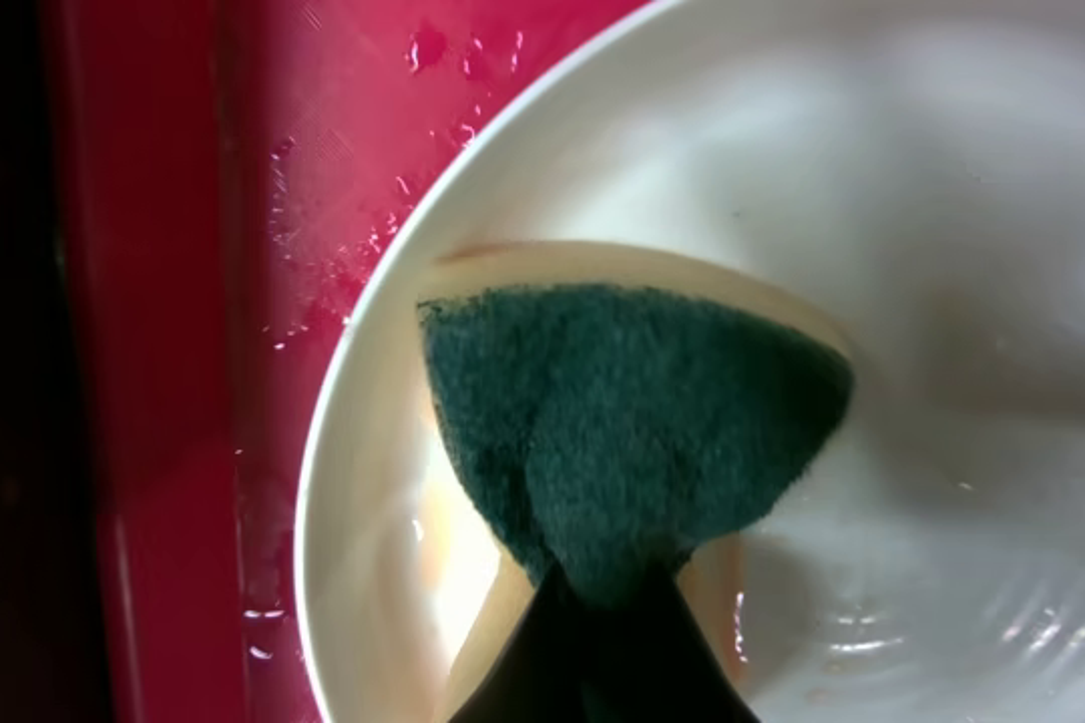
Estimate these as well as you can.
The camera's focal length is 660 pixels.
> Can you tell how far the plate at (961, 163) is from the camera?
3.9 inches
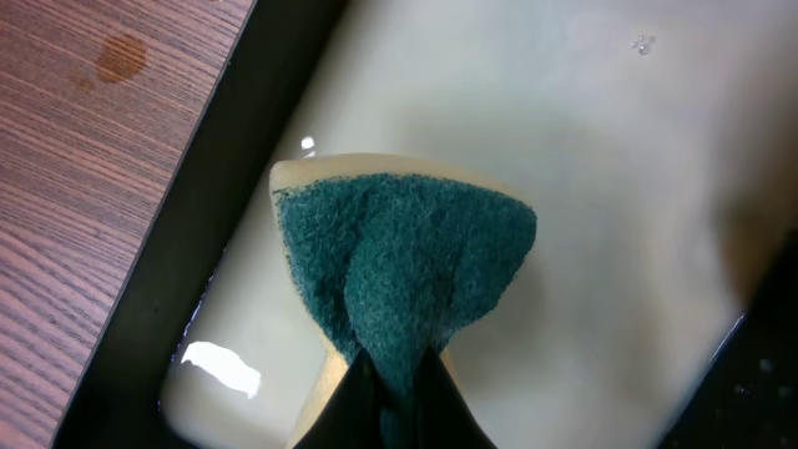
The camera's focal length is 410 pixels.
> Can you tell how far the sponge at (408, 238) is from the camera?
3.6 inches
